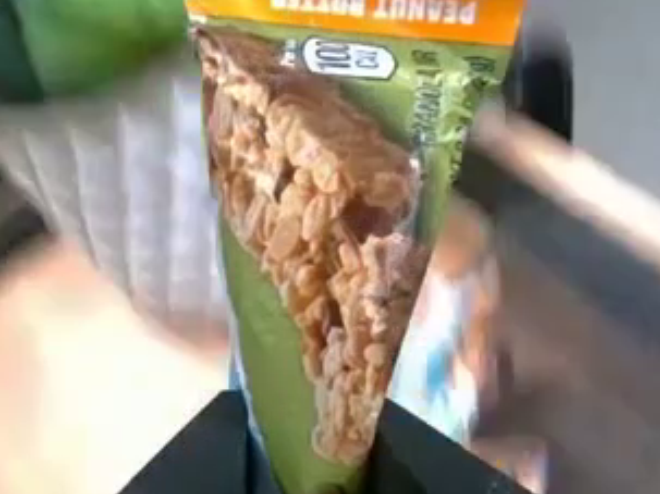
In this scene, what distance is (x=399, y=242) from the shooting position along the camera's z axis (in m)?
0.081

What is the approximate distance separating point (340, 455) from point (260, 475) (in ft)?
0.036

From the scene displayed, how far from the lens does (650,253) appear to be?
0.879ft

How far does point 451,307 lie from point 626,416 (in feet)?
0.298

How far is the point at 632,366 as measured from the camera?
25.8 centimetres

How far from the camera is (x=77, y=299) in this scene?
33.3cm

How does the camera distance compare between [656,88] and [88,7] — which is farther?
[656,88]

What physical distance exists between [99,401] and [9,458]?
0.153 feet

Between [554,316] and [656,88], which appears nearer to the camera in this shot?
[554,316]

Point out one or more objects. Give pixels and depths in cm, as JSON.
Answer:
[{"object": "granola bar", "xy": [332, 229], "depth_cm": 8.0}]

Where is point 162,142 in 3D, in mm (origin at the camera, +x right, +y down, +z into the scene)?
(-52, -32, 216)

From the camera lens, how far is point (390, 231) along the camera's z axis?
80mm

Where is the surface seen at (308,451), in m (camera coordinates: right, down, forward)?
(-0.003, 0.024, 0.083)

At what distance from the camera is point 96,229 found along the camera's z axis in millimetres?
247

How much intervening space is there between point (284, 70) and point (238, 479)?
0.156 ft

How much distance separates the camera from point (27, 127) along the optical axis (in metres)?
0.212

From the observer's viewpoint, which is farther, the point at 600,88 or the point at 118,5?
the point at 600,88

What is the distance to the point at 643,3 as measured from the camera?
1.675 meters
